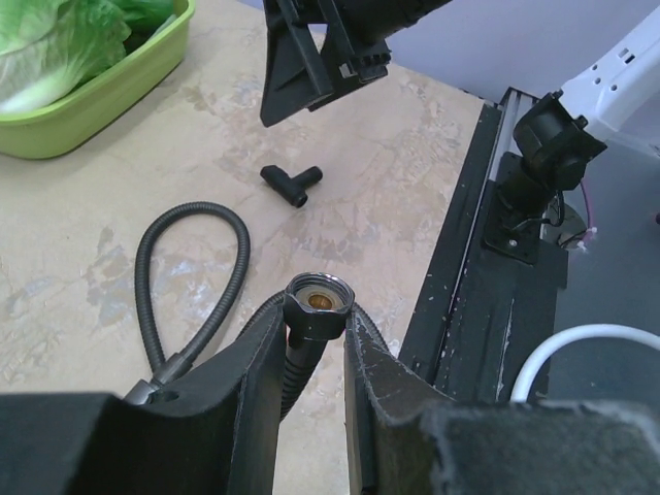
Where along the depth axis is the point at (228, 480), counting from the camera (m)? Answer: 0.065 meters.
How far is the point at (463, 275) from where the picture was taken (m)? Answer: Depth: 0.476 meters.
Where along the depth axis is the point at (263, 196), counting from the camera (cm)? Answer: 49.0 centimeters.
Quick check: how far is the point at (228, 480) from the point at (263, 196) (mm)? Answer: Roughly 444 millimeters in a straight line.
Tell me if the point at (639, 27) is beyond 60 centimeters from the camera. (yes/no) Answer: No.
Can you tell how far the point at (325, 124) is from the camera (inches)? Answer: About 23.2 inches from the camera.
